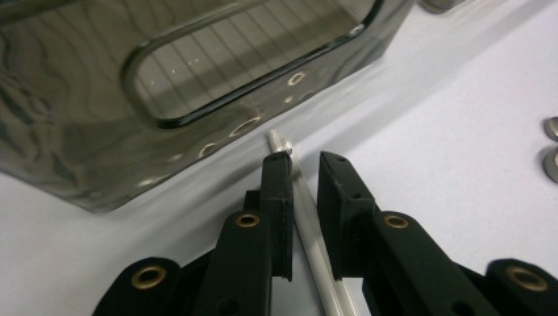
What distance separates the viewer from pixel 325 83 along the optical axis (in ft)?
0.425

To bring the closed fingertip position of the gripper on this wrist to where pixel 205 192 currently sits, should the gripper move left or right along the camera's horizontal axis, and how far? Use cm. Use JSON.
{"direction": "left", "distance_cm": 3.9}

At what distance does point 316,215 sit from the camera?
0.098m

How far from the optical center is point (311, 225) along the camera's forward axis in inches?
3.79

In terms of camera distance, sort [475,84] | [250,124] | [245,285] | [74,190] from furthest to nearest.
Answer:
[475,84]
[250,124]
[74,190]
[245,285]

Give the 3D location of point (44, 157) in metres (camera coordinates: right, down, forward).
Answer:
(-0.053, 0.000, 0.063)

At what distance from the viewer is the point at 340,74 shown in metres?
0.131

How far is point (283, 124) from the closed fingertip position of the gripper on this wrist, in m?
0.028

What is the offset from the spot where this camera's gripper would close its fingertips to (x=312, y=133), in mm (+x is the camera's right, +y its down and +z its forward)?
(5, -18, 14)

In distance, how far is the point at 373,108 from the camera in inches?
5.31

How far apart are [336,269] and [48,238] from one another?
10.4cm

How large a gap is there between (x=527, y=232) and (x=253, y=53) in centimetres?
14.2

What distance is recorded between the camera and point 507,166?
0.424 ft

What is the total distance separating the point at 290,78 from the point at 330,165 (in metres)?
0.037

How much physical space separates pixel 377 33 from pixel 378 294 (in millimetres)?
100

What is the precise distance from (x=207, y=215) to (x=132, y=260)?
31 millimetres

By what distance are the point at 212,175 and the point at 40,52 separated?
7.7cm

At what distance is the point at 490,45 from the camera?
155 mm

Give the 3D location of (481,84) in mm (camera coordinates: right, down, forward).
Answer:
(103, -37, 145)

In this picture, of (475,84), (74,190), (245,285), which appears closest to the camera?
(245,285)

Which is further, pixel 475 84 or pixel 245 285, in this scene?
pixel 475 84

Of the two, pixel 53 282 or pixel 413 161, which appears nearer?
pixel 53 282

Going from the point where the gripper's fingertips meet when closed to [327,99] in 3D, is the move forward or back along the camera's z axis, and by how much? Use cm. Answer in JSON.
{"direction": "forward", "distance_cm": 2.1}

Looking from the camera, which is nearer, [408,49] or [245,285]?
[245,285]

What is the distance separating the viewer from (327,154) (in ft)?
0.312

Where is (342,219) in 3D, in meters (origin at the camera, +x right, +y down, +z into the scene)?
(0.016, 0.016, 0.073)

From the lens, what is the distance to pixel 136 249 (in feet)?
0.345
